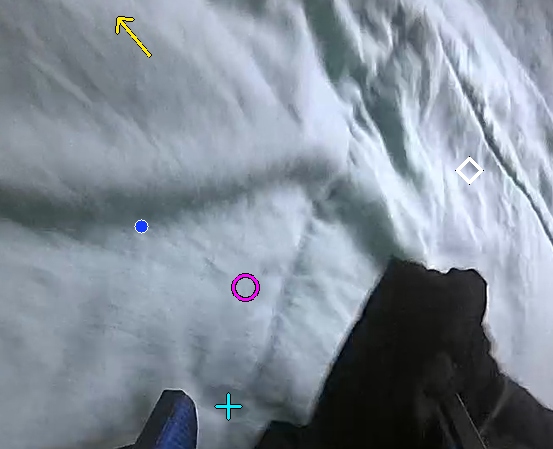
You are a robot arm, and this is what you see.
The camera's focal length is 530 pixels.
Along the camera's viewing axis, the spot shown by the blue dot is 152 mm out.
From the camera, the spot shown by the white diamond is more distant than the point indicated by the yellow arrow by 132 mm.
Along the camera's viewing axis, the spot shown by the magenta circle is 174 mm out.
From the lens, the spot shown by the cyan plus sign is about 160 mm away.
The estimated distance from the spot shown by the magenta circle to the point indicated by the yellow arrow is 98 mm.
